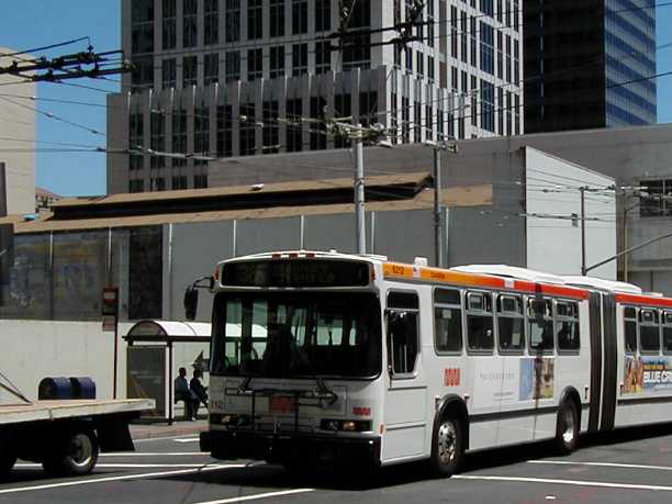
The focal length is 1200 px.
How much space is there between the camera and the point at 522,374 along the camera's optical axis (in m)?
18.5

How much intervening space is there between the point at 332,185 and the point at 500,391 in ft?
150

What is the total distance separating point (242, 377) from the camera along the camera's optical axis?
15.3 metres

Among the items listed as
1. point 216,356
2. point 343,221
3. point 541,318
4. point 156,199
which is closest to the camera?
point 216,356

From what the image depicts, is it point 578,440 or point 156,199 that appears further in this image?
point 156,199

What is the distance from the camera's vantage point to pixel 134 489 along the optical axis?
14.8 m

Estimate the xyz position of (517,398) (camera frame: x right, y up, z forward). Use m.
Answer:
(2.78, -2.23, 18.35)

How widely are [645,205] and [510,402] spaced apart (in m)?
53.4

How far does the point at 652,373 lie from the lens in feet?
77.2

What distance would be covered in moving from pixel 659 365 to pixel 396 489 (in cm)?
1058

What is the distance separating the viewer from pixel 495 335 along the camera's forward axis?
17.8 m

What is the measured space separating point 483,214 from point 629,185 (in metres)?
23.1

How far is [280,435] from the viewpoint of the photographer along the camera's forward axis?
1483cm

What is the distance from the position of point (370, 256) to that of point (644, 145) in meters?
60.6

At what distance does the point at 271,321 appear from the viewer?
50.2 ft

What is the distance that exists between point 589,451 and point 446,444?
5.61 m

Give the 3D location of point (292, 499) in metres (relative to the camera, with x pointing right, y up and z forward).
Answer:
(-0.49, -2.81, 13.70)

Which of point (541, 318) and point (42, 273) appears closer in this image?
point (541, 318)

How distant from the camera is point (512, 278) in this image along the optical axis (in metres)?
19.0

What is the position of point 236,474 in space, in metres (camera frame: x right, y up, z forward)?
(-1.38, -3.09, 16.72)

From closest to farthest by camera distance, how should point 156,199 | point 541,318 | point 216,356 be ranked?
1. point 216,356
2. point 541,318
3. point 156,199

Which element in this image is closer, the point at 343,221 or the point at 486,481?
the point at 486,481

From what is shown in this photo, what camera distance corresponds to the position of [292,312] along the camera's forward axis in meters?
15.2
